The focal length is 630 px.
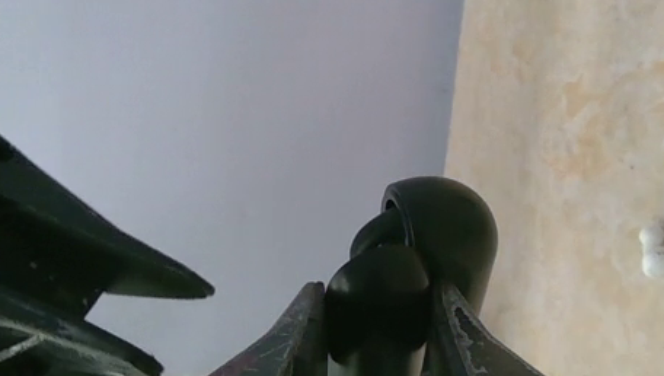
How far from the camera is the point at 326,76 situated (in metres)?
0.785

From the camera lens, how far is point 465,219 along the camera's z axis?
0.139 meters

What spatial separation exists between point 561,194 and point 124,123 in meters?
0.549

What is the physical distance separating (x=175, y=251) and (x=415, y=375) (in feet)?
2.372

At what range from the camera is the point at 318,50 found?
777mm

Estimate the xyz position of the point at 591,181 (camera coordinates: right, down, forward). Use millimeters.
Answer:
(166, -4, 387)

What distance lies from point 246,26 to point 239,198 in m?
0.212

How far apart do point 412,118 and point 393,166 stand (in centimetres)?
6.7

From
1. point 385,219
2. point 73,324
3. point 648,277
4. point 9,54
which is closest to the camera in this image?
point 385,219

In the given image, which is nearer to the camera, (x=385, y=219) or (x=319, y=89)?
(x=385, y=219)

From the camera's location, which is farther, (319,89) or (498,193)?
(319,89)

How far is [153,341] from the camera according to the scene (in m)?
0.860

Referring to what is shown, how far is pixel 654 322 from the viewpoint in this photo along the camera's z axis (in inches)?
12.13

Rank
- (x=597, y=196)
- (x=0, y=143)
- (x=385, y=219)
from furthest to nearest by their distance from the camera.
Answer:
(x=597, y=196)
(x=0, y=143)
(x=385, y=219)

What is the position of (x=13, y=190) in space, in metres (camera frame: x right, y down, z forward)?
(-0.096, 0.001, 0.203)

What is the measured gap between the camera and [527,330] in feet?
1.567

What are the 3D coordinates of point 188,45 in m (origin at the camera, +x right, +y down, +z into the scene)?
(-0.166, -0.167, 0.770)

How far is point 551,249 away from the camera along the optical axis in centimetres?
44.1

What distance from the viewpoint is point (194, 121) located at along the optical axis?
792 mm

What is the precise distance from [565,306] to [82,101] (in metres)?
0.610

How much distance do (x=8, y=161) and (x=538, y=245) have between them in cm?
36.8

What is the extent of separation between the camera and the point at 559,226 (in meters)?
0.429

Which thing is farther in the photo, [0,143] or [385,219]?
[0,143]
